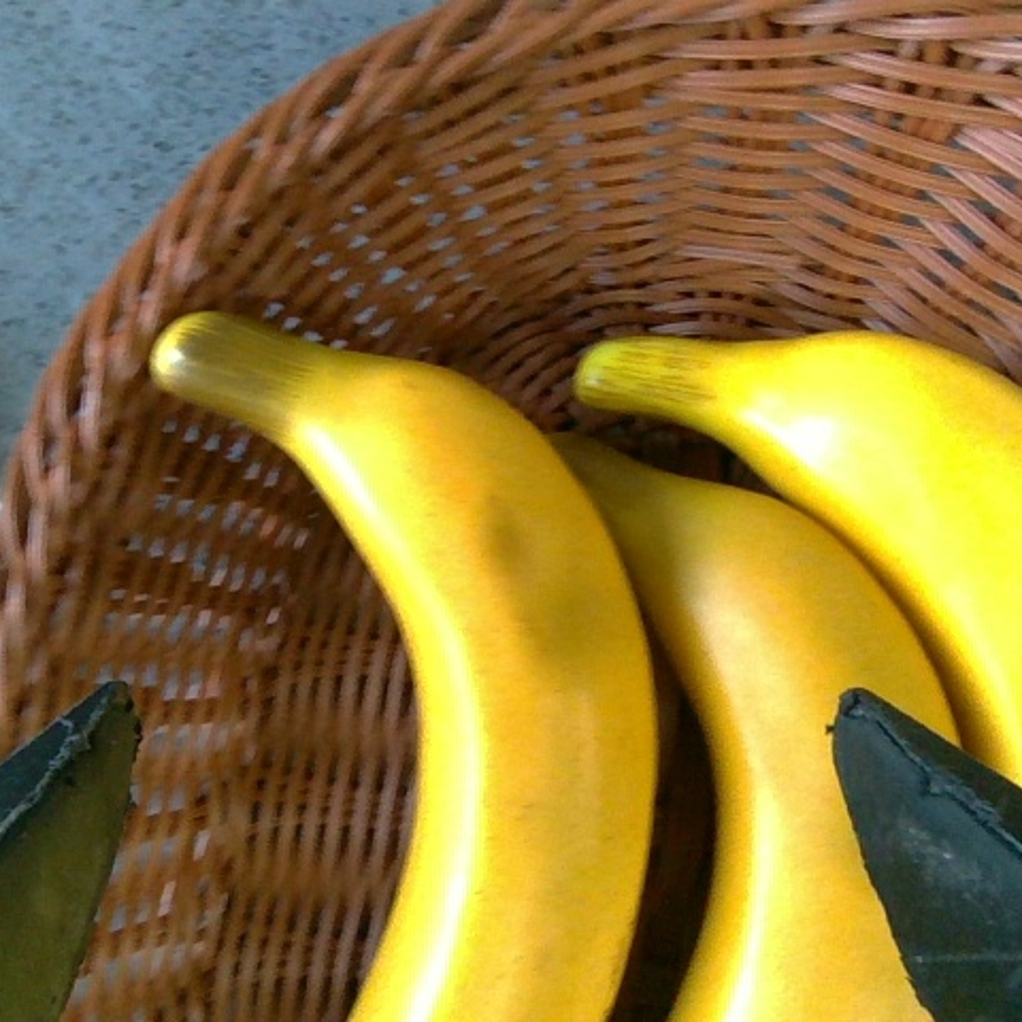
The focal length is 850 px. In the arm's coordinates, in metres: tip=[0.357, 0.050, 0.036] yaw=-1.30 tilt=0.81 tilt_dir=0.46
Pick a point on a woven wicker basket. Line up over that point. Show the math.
Woven wicker basket: pixel (522, 182)
Going straight down, the gripper lands at: (501, 720)
Error right in the image ≈ 0.004 m
Error up in the image ≈ 0.098 m
Image right, in the arm's axes = (cos(yaw), sin(yaw)) = (cos(-1.30), sin(-1.30)) = (0.267, -0.964)
Image up, in the arm's axes = (-sin(yaw), cos(yaw)) = (0.964, 0.267)
Move = error right × image right + error up × image up = 0.004 × (0.267, -0.964) + 0.098 × (0.964, 0.267) = (0.096, 0.022) m
Target = tip + move = (0.357, 0.050) + (0.096, 0.022) = (0.453, 0.072) m
Distance to move = √(0.096² + 0.022²) = 0.098 m
Lined up already (within 0.02 m)? 0.098 ≥ 0.02, so no
